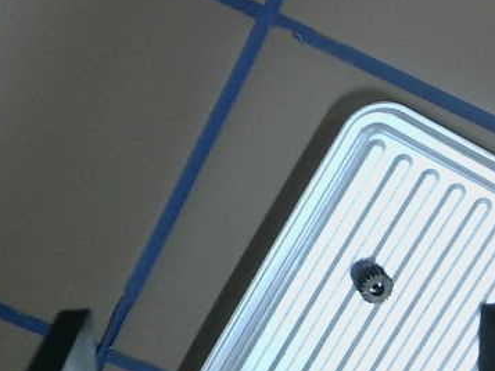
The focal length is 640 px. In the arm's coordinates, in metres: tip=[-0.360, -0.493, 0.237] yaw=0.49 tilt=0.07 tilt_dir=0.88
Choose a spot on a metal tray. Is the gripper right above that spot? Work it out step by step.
Metal tray: pixel (455, 218)
Going straight down, the gripper lands at: (231, 151)
Offset right in the image ≈ 0.143 m
Offset up in the image ≈ -0.047 m
Image right, in the arm's axes = (cos(yaw), sin(yaw)) = (cos(0.49), sin(0.49)) = (0.882, 0.471)
Image up, in the arm's axes = (-sin(yaw), cos(yaw)) = (-0.471, 0.882)
Move = offset right × image right + offset up × image up = 0.143 × (0.882, 0.471) + (-0.047) × (-0.471, 0.882) = (0.148, 0.026) m
Goal = tip + move = (-0.360, -0.493) + (0.148, 0.026) = (-0.212, -0.467) m
Length of the move = √(0.148² + 0.026²) = 0.150 m
Lined up (within 0.02 m)? 0.150 ≥ 0.02, so no
